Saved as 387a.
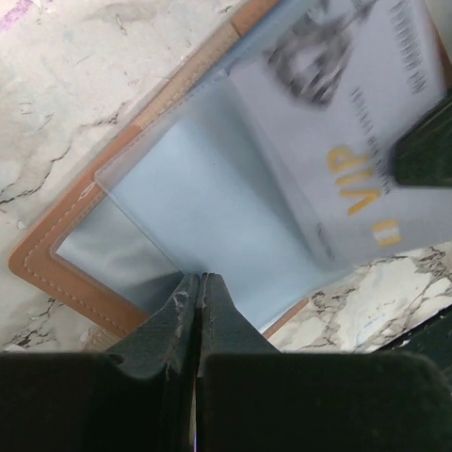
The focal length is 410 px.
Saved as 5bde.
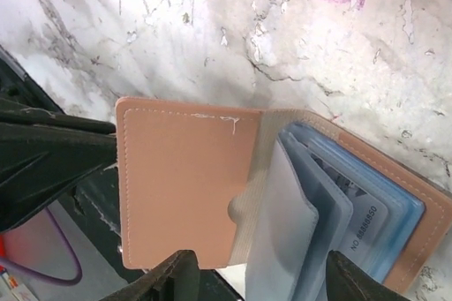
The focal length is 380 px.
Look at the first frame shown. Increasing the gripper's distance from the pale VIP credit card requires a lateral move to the left.
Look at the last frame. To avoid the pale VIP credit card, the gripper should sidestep left.
